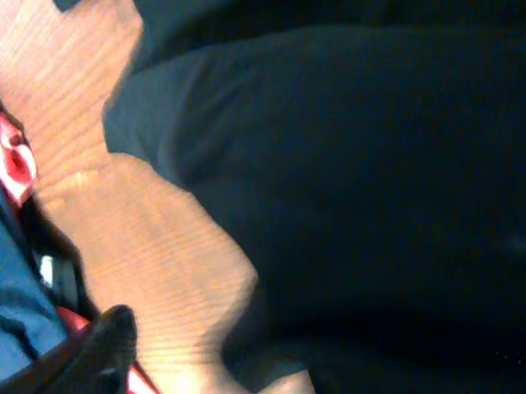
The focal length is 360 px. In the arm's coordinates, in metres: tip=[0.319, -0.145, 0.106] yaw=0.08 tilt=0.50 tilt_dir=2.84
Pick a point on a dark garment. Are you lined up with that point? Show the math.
Dark garment: pixel (378, 142)
Where the gripper would land: (346, 209)
Offset right in the image: about 0.014 m
Offset up in the image: about 0.038 m
Image right, in the arm's axes = (cos(yaw), sin(yaw)) = (cos(0.08), sin(0.08)) = (0.997, 0.080)
Image up, in the arm's axes = (-sin(yaw), cos(yaw)) = (-0.080, 0.997)
Move = offset right * image right + offset up * image up = 0.014 * (0.997, 0.080) + 0.038 * (-0.080, 0.997) = (0.011, 0.039) m
Goal = tip + move = (0.319, -0.145) + (0.011, 0.039) = (0.330, -0.106) m
Distance to move = sqrt(0.011^2 + 0.039^2) = 0.041 m
Lined up (within 0.02 m)? 0.041 >= 0.02, so no
